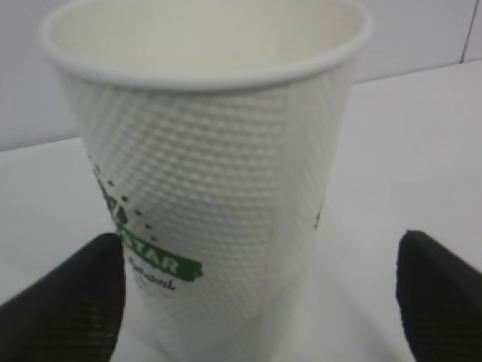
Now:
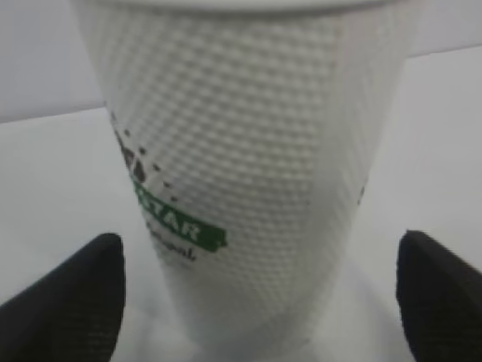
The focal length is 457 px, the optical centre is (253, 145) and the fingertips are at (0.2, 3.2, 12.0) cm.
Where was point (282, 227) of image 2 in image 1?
[250, 255]
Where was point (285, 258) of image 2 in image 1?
[255, 282]
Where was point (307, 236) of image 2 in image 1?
[272, 261]
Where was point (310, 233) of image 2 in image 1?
[275, 258]
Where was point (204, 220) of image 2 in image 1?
[182, 255]
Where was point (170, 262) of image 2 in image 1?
[152, 293]
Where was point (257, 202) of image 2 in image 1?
[227, 237]
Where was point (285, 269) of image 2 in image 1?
[255, 290]
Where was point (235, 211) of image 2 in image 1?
[208, 244]
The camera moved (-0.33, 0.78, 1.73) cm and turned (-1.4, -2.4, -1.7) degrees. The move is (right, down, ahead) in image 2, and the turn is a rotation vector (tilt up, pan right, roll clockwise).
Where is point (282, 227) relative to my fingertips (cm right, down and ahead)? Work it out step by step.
Same point in image 1: (250, 255)
Lens distortion: small
With the camera's turn undone = (250, 255) rotated by (1.4, 2.4, 1.7) degrees = (266, 243)
Disparity in x = 266 - 282 = -16 px
Pixels from centre = 266 - 253 = 13 px
Depth = (focal length * move right - pixels from centre * move ahead) / disparity = (457 * (-0.33) - 13 * 1.73) / (-16) = (-150.81 - 22.49) / (-16) = -173.3 / (-16) = 10.8 cm
Right of the camera = (x - centre x) * depth / focal length = (282 - 253) * 10.8 / 457 = 0.7 cm
Down from the camera = (y - centre y) * depth / focal length = (227 - 145) * 10.8 / 457 = 1.9 cm
Offset = (right, down, depth) - fingertips = (0.7, 1.9, 10.8) - (0.2, 3.2, 12.0) = (0.5, -1.3, -1.2) cm
Between the fingers? maybe
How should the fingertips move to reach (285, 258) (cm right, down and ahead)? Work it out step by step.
Same point in image 1: (255, 282)
Lens distortion: small
With the camera's turn undone = (255, 282) rotated by (1.4, 2.4, 1.7) degrees = (270, 270)
Disparity in x = 270 - 285 = -15 px
Pixels from centre = 270 - 253 = 17 px
Depth = (focal length * move right - pixels from centre * move ahead) / disparity = (457 * (-0.33) - 17 * 1.73) / (-15) = (-150.81 - 29.41) / (-15) = -180.22 / (-15) = 12.0 cm
Right of the camera = (x - centre x) * depth / focal length = (285 - 253) * 12.0 / 457 = 0.8 cm
Down from the camera = (y - centre y) * depth / focal length = (258 - 145) * 12.0 / 457 = 3.0 cm
Offset = (right, down, depth) - fingertips = (0.8, 3.0, 12.0) - (0.2, 3.2, 12.0) = (0.6, -0.2, 0.0) cm
Between the fingers? yes
